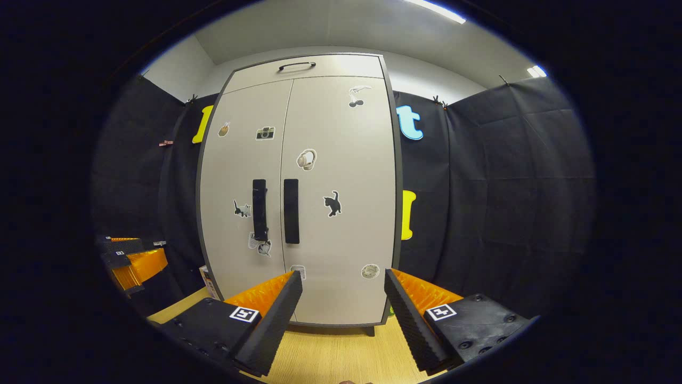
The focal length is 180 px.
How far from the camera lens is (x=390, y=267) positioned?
362 millimetres

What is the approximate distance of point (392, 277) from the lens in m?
0.127

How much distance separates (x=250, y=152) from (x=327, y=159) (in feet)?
0.630

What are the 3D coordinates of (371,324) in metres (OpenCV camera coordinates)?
(0.087, 0.438, 0.373)

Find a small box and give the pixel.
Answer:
(205, 277)

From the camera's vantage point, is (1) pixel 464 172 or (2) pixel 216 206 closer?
(2) pixel 216 206

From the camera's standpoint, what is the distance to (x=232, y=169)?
0.353 metres

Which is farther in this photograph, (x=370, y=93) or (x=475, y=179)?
(x=475, y=179)

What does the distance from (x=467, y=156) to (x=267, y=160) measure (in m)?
1.062

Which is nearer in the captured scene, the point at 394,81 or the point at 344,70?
the point at 344,70

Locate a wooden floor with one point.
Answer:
[331,357]

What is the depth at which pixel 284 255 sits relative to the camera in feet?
1.176

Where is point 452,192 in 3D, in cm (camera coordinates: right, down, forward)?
(68.3, -2.8, 90.6)

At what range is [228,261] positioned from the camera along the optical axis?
0.359 meters

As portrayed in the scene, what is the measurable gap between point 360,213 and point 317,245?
0.122m

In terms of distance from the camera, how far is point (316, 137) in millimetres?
355

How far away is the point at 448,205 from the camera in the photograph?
91.1cm

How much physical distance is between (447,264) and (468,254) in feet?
0.555

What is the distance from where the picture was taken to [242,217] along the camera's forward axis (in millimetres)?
354
